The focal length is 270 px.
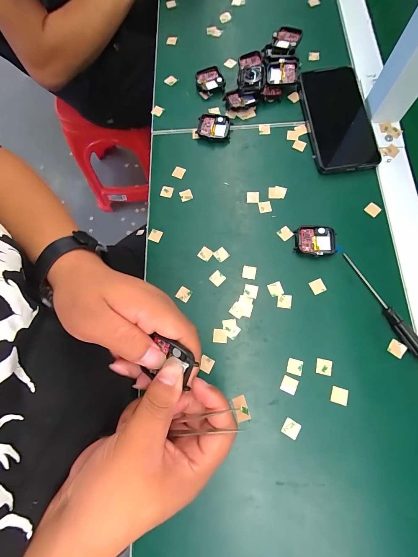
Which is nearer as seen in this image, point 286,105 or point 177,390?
point 177,390

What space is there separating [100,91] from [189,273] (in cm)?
59.7

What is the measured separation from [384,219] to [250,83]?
0.259 metres

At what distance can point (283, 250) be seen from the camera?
33.0 cm

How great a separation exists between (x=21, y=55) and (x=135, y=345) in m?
0.614

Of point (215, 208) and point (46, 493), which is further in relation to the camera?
point (215, 208)

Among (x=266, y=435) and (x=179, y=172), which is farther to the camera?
(x=179, y=172)

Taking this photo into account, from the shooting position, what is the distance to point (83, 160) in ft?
3.117

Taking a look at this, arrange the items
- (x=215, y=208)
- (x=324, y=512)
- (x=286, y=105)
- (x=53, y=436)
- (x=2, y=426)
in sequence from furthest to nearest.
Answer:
(x=286, y=105) → (x=215, y=208) → (x=324, y=512) → (x=53, y=436) → (x=2, y=426)

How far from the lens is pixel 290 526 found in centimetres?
25.5

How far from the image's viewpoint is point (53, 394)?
0.744ft

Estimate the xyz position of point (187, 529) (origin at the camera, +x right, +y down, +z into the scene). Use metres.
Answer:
(-0.020, 0.234, 0.252)

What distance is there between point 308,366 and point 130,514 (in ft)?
0.670

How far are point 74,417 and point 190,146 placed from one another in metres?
0.357

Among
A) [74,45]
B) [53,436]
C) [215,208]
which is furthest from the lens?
[74,45]

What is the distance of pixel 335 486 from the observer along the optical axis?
26.2 cm

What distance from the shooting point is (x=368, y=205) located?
33.7 cm

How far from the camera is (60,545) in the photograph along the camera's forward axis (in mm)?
167

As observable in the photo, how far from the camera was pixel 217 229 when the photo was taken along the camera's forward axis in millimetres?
343

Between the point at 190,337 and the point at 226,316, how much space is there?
110mm

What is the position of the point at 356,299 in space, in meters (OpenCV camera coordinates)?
(0.167, 0.023, 0.307)

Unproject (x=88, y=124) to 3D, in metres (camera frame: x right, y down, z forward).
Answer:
(-0.356, -0.455, 0.792)

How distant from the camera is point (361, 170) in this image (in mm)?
352
